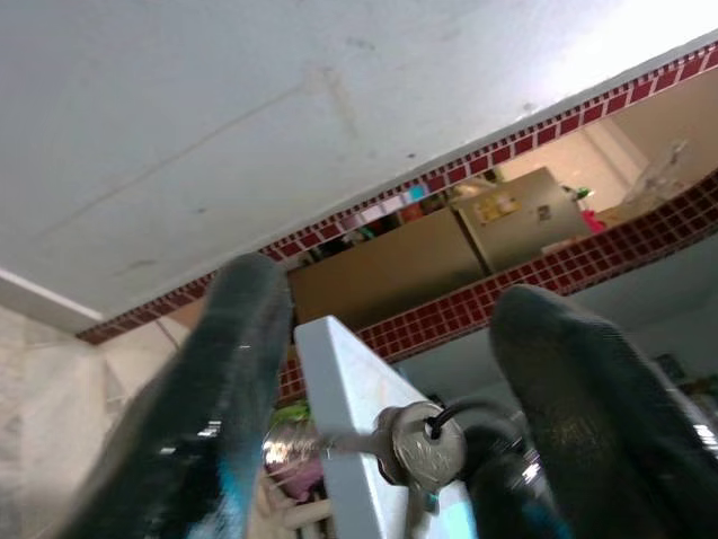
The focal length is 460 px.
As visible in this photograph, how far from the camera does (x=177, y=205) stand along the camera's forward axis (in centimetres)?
87.5

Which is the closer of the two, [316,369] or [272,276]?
[272,276]

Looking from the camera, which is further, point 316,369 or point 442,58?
point 442,58

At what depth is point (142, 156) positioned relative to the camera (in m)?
0.78

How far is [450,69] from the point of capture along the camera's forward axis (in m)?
0.80

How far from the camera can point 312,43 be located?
27.94 inches

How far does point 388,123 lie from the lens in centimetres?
86.0

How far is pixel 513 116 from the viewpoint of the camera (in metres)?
0.90

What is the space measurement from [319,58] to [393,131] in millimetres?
208

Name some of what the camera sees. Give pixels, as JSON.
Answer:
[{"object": "key", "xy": [422, 449]}]

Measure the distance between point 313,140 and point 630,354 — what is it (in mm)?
833

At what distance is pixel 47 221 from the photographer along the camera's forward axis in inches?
32.57

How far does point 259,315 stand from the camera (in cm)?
8.0

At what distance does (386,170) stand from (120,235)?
54.8 cm

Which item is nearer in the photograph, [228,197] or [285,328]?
[285,328]

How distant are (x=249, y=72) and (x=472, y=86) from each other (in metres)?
0.40

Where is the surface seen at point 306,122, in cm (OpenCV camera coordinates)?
(-9.7, -26.7, 82.0)

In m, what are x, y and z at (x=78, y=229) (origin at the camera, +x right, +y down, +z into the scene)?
(-0.533, -0.076, 0.856)
